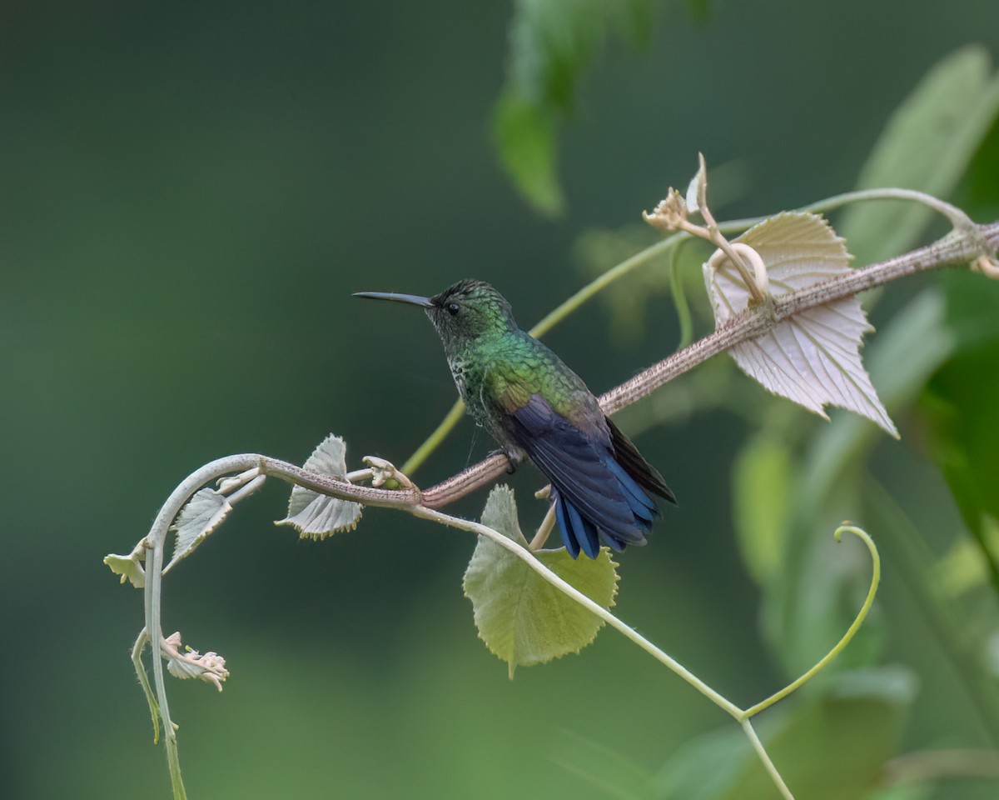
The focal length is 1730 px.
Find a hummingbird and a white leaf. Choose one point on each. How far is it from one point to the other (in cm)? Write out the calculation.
Hummingbird: at (543, 418), depth ≈ 37.1 cm
White leaf: at (806, 335), depth ≈ 39.9 cm
Gap in the image plane ≈ 6.5 cm
Depth gap = 39.9 − 37.1 = 2.8 cm
Total distance = √(gap in the image plane² + depth gap²) = √(6.5² + 2.8²) = 7.1 cm
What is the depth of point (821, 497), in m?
0.56
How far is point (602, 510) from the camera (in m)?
0.35
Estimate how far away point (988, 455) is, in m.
0.50
